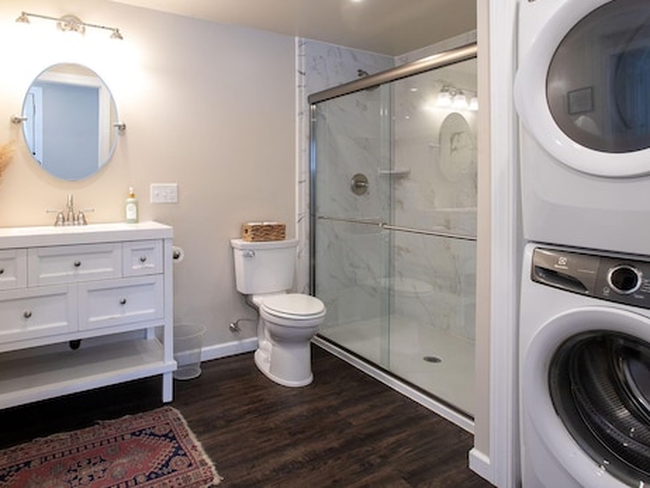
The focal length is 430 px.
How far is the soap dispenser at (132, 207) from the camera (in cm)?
250.2
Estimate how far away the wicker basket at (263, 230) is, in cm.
286.5
